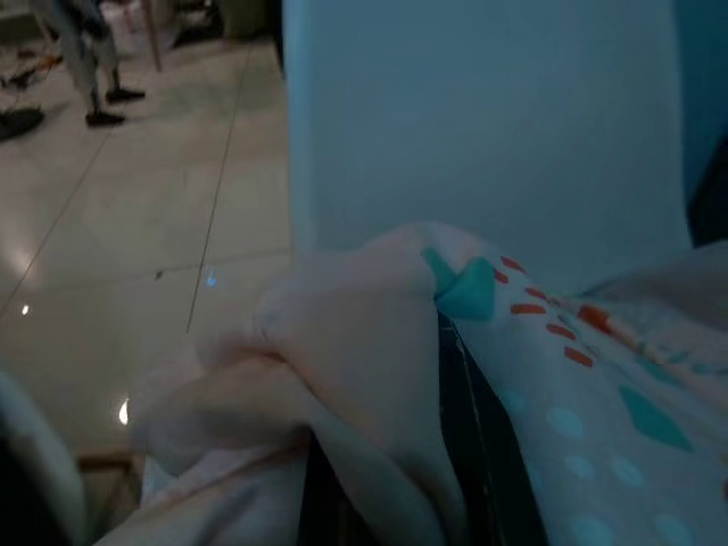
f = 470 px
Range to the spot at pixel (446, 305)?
Approx. 0.109 meters.
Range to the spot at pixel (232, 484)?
Approx. 0.079 meters.
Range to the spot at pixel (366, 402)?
Approx. 0.067 meters.
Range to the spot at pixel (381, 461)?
Approx. 0.061 meters.
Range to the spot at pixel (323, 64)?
Approx. 0.331 meters.
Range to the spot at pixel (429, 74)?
Approx. 0.353 meters.
